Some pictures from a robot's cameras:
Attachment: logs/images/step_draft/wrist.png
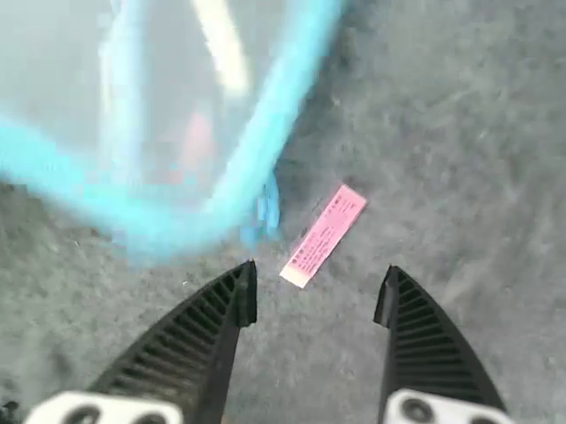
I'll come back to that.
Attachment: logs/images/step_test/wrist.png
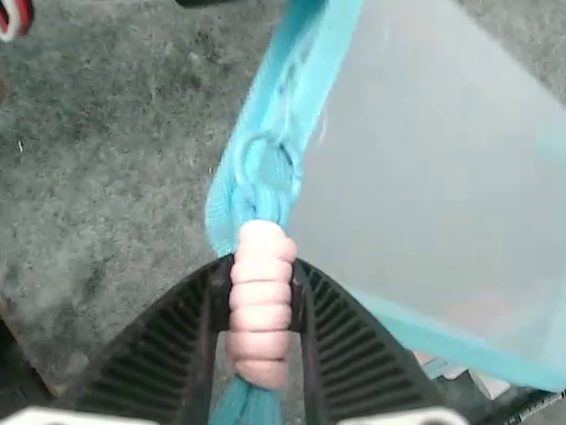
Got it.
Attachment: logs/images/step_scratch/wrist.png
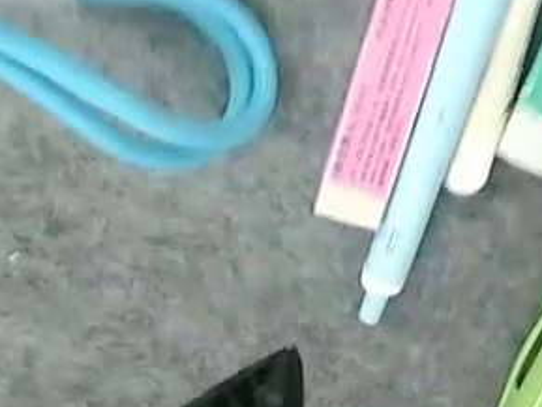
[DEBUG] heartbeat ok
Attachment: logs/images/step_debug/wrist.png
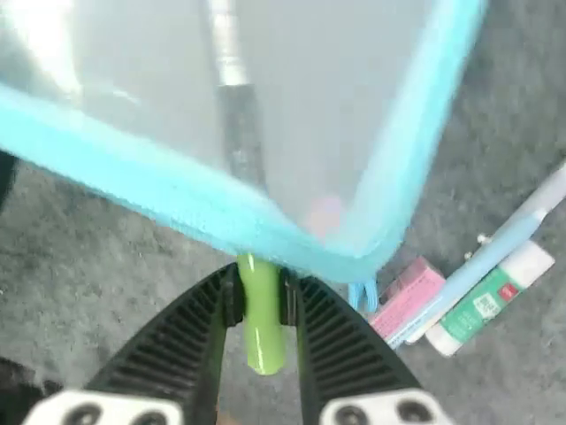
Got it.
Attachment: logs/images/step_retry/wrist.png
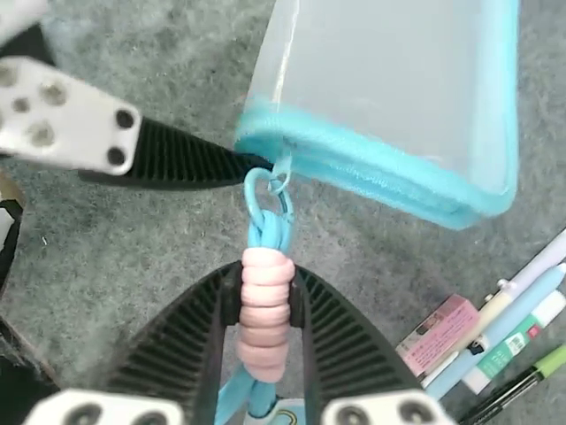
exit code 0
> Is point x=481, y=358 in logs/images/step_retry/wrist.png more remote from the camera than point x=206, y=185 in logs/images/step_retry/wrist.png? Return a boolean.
true
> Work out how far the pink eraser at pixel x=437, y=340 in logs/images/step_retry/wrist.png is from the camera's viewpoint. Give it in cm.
24.7
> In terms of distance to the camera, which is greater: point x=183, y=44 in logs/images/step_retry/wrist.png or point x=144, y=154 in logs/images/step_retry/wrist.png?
point x=183, y=44 in logs/images/step_retry/wrist.png
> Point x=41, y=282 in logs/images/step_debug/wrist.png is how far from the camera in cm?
24.0
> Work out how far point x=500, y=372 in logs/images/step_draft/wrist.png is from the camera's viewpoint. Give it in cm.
24.9
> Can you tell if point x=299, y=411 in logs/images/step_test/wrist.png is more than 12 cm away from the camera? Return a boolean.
true
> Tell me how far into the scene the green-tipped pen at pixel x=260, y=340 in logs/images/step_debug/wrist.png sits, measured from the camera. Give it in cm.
12.8
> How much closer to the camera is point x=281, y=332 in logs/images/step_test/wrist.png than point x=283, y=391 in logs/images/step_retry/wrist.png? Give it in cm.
13.2
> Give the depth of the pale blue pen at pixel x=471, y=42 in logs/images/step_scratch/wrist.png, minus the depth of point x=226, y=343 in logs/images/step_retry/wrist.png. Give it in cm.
-6.2
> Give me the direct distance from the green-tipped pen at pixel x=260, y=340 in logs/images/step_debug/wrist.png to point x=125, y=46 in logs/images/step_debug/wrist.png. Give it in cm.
15.4
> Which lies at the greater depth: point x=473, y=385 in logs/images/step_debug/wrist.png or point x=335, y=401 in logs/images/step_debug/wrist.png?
point x=473, y=385 in logs/images/step_debug/wrist.png
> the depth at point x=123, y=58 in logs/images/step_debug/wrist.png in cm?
19.5
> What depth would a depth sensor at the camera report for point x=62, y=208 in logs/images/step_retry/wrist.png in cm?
23.1
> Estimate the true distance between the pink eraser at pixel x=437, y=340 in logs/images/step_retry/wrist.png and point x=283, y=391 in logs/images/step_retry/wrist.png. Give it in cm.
10.1
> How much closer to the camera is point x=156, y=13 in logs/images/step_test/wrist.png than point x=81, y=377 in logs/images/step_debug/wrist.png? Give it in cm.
3.5
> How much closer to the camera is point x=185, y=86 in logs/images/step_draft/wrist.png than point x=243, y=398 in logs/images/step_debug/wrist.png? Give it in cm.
7.2
